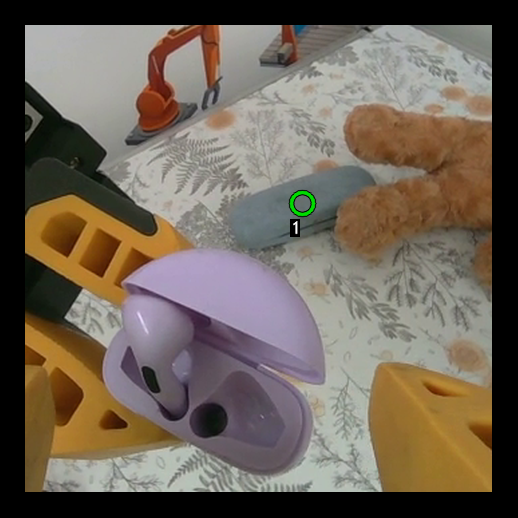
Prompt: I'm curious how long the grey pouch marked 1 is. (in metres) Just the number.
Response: 0.159

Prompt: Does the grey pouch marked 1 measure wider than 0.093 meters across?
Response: no

